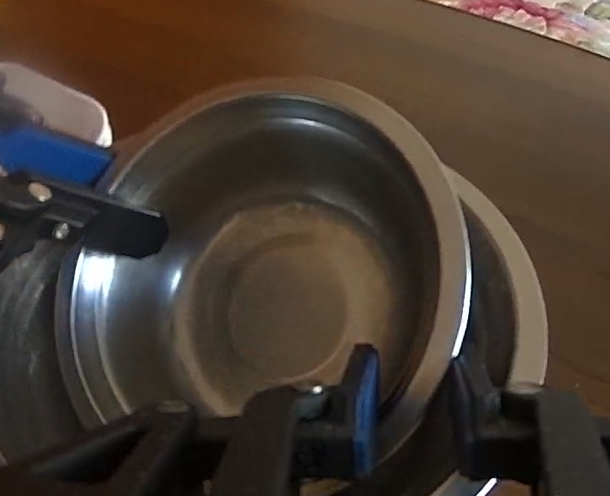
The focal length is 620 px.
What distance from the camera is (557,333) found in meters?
0.235

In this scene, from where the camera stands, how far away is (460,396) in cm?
10.9

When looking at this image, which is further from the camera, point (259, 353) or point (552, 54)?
point (552, 54)

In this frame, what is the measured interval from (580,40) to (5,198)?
1129mm

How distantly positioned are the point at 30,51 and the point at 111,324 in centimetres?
33.2

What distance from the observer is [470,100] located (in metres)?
0.359

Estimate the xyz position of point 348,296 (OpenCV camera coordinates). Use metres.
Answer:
(0.012, 0.014, 0.179)

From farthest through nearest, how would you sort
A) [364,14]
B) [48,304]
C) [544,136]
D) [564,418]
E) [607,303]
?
[364,14] → [544,136] → [607,303] → [48,304] → [564,418]

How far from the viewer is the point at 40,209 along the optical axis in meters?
0.160

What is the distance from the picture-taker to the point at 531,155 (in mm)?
319

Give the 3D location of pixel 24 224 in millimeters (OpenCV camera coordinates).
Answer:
(-76, -5, 156)

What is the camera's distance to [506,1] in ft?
3.775

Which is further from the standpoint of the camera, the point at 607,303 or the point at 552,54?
the point at 552,54

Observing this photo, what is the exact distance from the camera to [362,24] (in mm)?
433

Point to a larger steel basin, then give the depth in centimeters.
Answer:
[498,295], 15.2 centimeters

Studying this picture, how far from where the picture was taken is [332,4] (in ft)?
1.517

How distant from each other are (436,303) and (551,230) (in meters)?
0.163

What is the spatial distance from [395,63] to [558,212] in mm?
160

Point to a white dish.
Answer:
(50, 109)
